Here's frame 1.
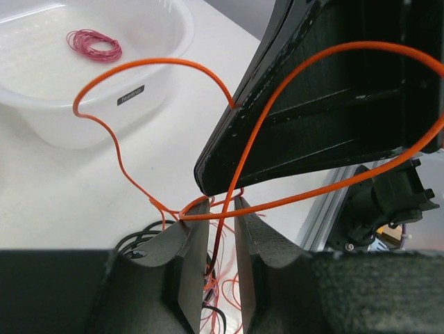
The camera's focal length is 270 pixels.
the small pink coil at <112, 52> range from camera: 49.2 centimetres.
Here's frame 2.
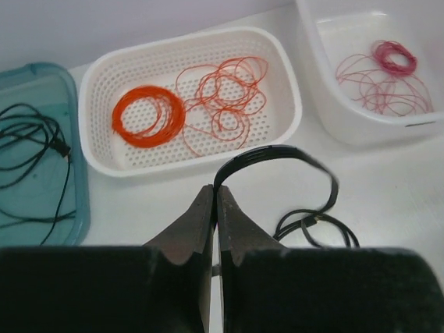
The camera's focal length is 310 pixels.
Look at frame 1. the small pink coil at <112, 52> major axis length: 9.8 centimetres.
